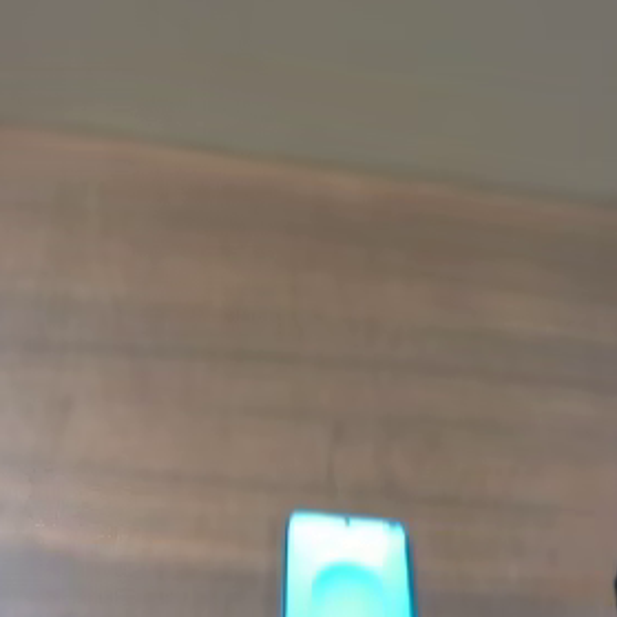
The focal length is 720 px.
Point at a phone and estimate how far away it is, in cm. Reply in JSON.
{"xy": [348, 598], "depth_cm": 37.3}
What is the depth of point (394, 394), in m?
0.483
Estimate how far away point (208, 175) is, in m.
0.621
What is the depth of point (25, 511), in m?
0.383
